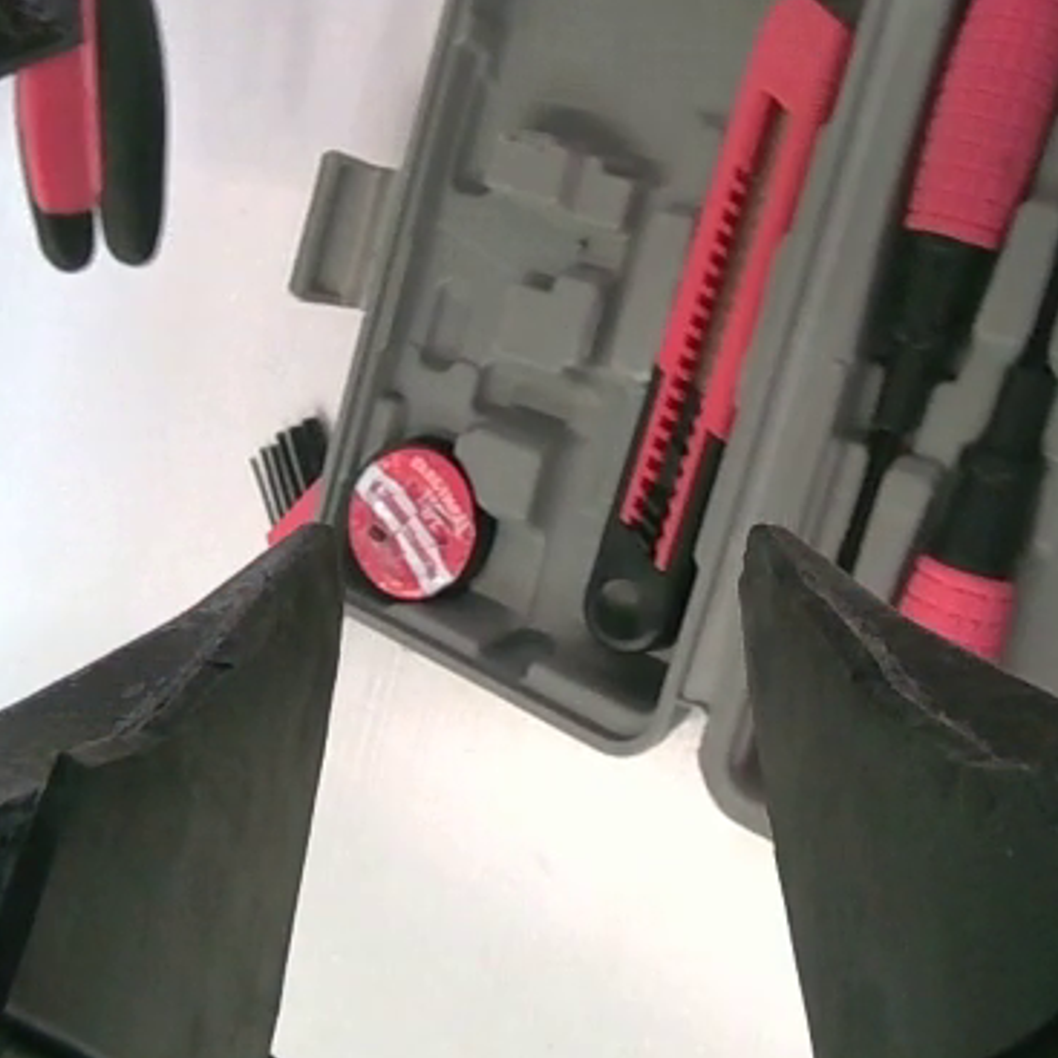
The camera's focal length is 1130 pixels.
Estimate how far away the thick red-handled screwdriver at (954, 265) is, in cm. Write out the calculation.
True size ~ 1.9 cm
Edges: (897, 248), (989, 276)
Size in pixels = sqrt((989 - 897)**2 + (276 - 248)**2) = 96 px
Depth = focal length * true size / size in pixels = 1130 * 1.9 / 96 = 22.4 cm
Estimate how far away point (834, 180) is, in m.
0.243
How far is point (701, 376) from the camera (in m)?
0.266
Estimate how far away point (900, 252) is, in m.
0.238
